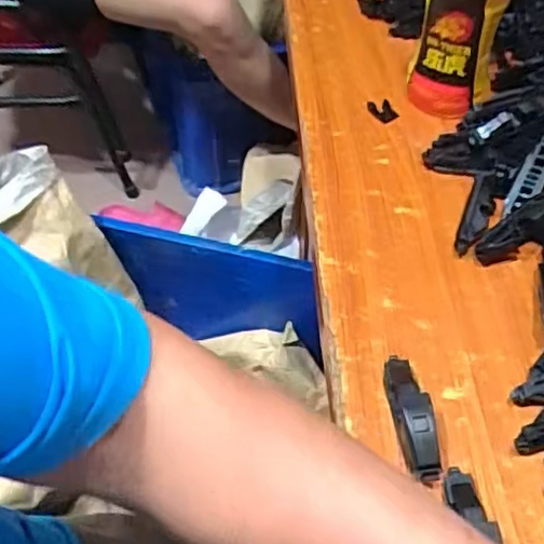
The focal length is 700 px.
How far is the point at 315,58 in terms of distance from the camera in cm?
67.2

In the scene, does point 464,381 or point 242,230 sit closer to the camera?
point 464,381

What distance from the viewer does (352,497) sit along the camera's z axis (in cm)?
28.4

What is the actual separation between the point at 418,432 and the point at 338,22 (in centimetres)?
47.0

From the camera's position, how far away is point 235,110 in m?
1.334

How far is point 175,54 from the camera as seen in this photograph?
4.538ft

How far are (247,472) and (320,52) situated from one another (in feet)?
1.629

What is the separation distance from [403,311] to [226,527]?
224mm

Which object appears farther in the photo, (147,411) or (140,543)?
(140,543)

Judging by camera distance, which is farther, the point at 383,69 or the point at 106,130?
the point at 106,130

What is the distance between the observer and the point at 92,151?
56.63 inches

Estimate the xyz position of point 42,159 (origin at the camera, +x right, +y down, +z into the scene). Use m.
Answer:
(-0.269, -0.133, 0.842)

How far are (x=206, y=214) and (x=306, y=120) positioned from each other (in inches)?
22.39

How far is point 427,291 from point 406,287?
15mm

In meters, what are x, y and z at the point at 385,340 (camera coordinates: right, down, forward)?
(0.074, 0.045, 0.449)

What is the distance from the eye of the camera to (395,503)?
286mm

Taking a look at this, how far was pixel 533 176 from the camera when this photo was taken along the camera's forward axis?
51.4 centimetres

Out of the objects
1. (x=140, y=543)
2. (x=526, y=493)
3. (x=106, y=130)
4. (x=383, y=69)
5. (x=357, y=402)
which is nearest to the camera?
(x=526, y=493)

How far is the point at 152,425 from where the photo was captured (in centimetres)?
29.6

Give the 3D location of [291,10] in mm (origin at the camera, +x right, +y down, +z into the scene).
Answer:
(21, -275, 731)

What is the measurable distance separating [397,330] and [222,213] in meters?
0.742

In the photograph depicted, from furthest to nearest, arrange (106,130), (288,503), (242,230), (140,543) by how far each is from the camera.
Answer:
1. (106,130)
2. (242,230)
3. (140,543)
4. (288,503)

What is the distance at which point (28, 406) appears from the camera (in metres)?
0.254
